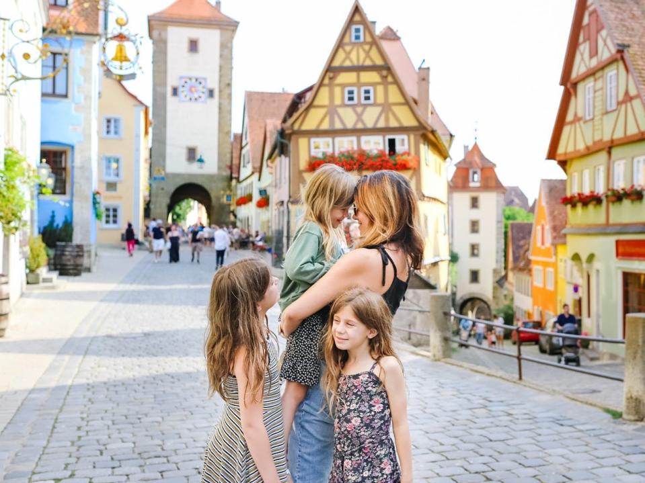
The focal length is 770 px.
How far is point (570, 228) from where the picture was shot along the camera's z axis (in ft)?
80.9

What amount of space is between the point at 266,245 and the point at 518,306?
20925mm

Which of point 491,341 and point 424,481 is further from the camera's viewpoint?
point 491,341

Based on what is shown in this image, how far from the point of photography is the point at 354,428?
9.23 feet

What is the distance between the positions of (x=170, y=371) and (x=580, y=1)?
61.9ft

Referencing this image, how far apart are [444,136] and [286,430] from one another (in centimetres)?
3865

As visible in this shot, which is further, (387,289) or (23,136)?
(23,136)

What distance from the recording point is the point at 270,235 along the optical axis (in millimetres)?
38594

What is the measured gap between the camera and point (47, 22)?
70.0ft

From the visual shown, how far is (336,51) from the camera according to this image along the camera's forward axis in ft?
90.4

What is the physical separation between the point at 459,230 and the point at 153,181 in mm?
24330

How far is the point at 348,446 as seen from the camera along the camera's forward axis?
112 inches

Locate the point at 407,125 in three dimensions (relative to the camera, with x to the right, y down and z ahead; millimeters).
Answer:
(3132, -4242, 28203)

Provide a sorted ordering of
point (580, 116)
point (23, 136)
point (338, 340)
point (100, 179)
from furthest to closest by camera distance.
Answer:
1. point (100, 179)
2. point (580, 116)
3. point (23, 136)
4. point (338, 340)

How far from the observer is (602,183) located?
22.4 meters

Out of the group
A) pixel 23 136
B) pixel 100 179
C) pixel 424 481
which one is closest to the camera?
pixel 424 481

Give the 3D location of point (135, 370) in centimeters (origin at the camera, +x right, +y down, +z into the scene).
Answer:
(-224, 155, 923)

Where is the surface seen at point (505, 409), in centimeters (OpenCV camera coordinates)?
(173, 159, 727)

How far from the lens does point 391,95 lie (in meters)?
28.2

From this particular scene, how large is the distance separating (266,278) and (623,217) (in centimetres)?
1963

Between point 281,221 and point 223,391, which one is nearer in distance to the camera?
point 223,391

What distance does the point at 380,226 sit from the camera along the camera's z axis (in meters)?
2.87

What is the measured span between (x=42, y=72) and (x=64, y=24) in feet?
43.6
